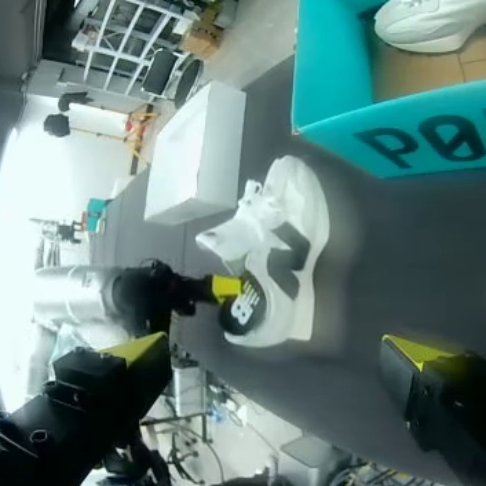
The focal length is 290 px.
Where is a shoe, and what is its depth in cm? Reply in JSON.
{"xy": [277, 231], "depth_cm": 39.6}
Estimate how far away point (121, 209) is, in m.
1.685
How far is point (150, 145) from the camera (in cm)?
409.8
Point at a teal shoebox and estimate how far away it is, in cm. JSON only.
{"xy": [427, 128], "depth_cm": 20.5}
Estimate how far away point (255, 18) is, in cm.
228.8
